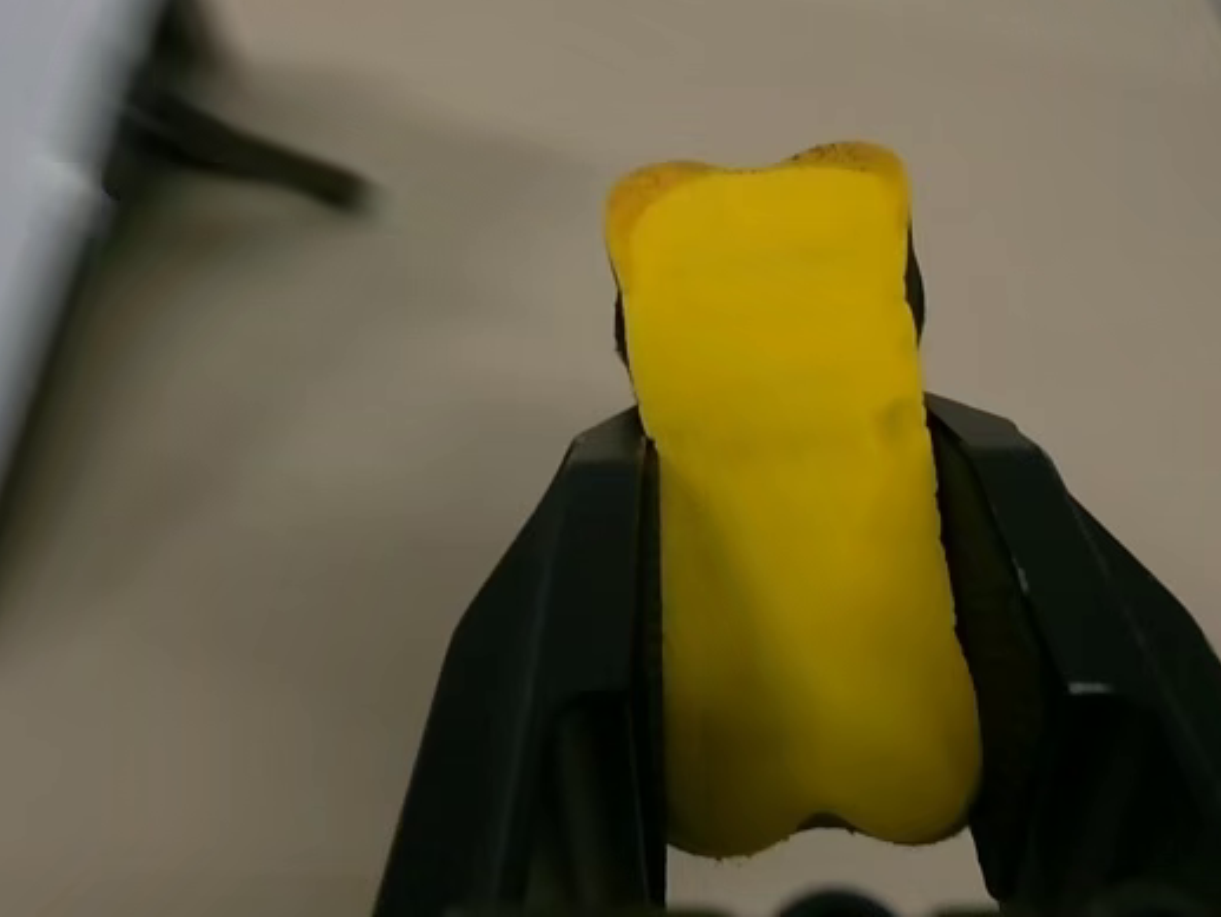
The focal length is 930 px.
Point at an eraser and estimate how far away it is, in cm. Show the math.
Location: (800, 517)
Endpoints: (758, 168), (830, 819)
Size in pixels = sqrt((830 - 758)^2 + (819 - 168)^2) = 655 px
Actual size ≈ 5.8 cm
Depth = focal length * actual size / size in pixels = 930 * 5.8 / 655 = 8.2 cm
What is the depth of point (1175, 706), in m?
0.06
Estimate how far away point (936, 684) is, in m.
0.07
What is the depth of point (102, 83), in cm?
19.7
